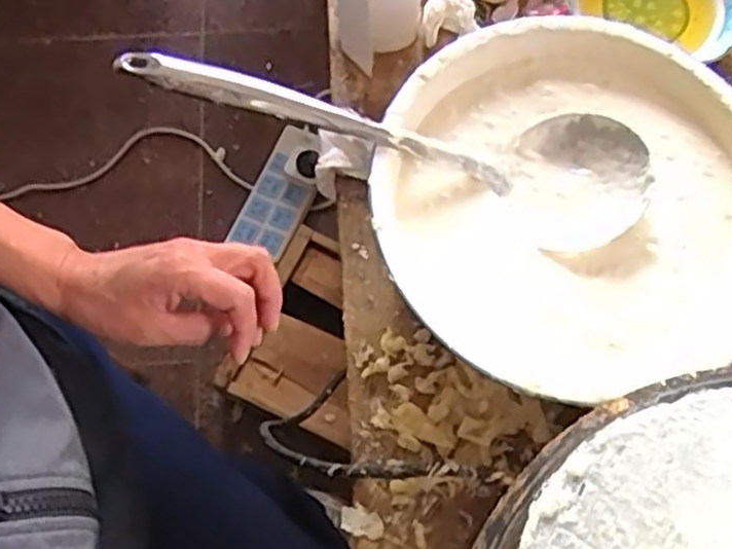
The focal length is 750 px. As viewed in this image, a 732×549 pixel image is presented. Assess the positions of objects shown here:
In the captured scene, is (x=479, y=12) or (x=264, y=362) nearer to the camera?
(x=479, y=12)

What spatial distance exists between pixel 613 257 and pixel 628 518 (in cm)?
19.7

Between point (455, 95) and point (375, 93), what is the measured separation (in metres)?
0.110

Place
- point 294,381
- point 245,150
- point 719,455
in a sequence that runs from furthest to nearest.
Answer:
point 245,150
point 294,381
point 719,455

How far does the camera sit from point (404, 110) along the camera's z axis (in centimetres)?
55.2

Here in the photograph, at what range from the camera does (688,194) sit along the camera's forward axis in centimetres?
55.6

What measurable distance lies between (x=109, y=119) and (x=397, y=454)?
86.1 cm

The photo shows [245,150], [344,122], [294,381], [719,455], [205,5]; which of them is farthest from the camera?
[205,5]

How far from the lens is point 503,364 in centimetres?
47.8

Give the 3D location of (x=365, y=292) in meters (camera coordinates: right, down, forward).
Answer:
(0.000, 0.014, 0.599)

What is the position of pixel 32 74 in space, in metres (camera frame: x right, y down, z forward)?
(-0.550, -0.330, 1.240)

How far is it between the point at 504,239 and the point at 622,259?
8.5 cm

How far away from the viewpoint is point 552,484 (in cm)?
41.1

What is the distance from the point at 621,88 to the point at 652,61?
0.030 metres

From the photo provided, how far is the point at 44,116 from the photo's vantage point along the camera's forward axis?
1.233 meters

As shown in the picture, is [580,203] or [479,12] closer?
[580,203]

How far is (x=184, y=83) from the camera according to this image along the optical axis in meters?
0.498

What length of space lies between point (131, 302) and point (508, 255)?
26.4 cm

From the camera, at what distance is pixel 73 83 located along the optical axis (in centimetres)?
121.4

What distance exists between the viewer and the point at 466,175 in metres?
0.547

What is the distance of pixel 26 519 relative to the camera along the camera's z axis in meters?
0.304

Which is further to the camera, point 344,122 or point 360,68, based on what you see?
point 360,68

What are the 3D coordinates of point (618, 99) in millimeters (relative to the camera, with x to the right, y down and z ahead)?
(196, -136, 576)
